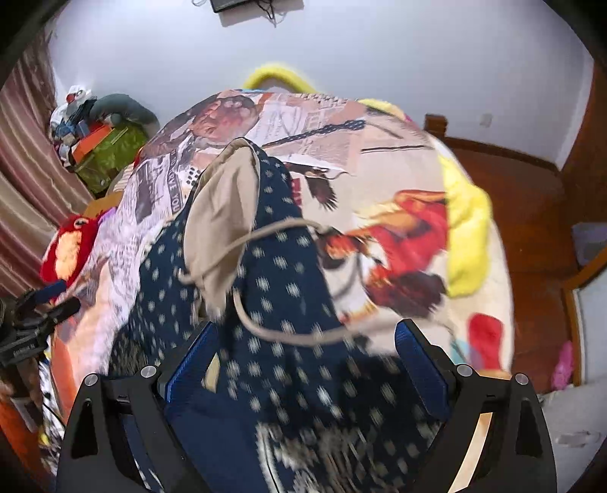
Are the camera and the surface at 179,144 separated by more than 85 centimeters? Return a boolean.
False
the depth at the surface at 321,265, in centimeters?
23.2 centimeters
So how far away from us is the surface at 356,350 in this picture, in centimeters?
16.3 centimeters
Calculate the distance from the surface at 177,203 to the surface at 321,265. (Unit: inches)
13.6 inches
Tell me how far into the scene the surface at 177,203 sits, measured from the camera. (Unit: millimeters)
410 millimeters
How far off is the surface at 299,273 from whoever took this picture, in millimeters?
213 millimeters
